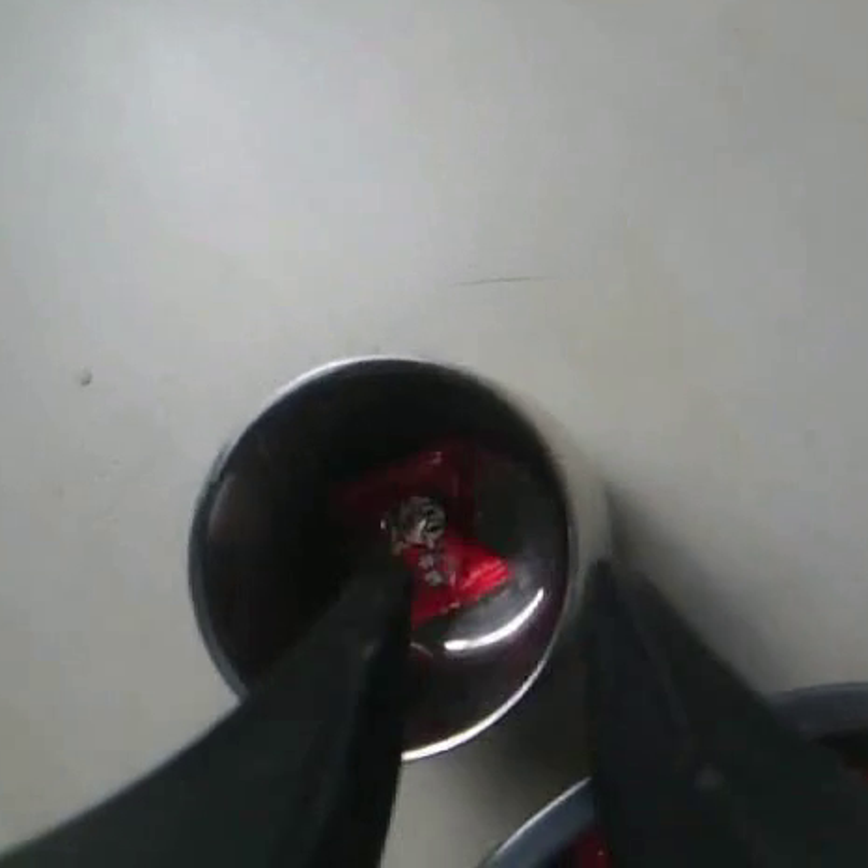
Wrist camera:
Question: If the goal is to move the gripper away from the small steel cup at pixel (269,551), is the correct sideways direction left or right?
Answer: right

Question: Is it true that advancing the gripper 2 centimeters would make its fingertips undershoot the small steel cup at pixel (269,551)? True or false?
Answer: True

